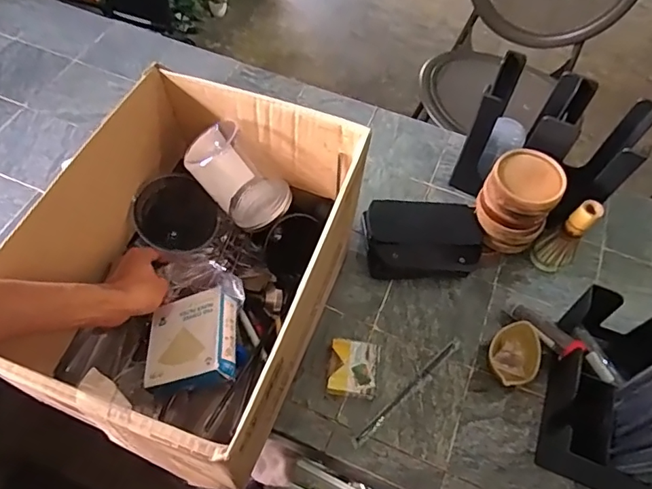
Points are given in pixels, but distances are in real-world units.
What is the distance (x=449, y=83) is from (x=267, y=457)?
105.7 centimetres

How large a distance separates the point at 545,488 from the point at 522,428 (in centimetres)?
7.6

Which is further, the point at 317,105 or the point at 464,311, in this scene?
the point at 317,105

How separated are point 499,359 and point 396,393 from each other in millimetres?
148

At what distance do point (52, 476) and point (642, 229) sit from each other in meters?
1.658

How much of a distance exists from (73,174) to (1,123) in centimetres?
52.8

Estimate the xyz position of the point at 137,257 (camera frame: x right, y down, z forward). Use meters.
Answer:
(-0.228, 0.016, 0.593)

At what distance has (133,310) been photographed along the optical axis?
1.792 feet

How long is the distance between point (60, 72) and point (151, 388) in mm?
760

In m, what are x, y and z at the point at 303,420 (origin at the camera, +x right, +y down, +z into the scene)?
(-0.031, 0.235, 0.656)

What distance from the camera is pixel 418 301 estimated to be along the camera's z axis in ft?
2.540

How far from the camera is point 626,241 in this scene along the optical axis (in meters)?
0.871

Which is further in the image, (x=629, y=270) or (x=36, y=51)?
(x=36, y=51)

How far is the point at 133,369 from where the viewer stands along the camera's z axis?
636 mm

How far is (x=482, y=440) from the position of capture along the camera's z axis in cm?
66.2

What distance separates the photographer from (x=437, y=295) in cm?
78.3

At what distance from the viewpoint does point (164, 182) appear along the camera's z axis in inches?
27.39

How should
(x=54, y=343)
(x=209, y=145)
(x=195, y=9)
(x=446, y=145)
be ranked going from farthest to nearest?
(x=195, y=9) → (x=446, y=145) → (x=209, y=145) → (x=54, y=343)

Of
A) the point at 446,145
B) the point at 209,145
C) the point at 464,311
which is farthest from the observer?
the point at 446,145

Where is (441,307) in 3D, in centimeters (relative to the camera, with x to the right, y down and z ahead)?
(17.6, 9.7, 77.1)

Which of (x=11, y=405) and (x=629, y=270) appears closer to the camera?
(x=629, y=270)

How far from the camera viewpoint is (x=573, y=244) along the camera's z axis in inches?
30.21

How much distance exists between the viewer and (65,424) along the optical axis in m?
1.503
